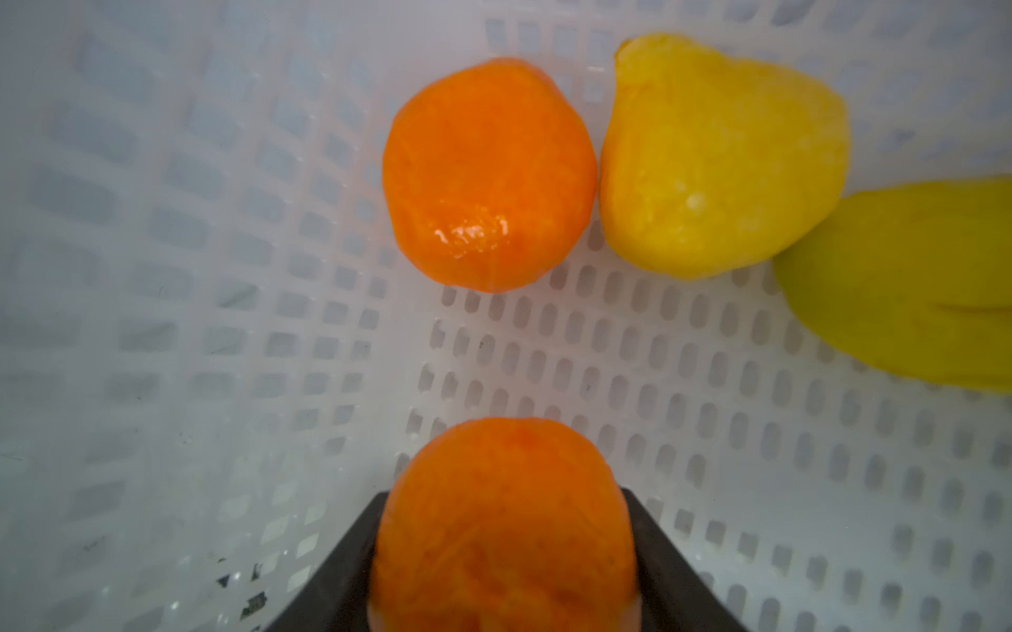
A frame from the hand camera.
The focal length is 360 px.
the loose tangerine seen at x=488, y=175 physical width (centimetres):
5.6
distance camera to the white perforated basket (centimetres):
7.1
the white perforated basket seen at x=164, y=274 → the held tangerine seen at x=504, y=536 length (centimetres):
8.2
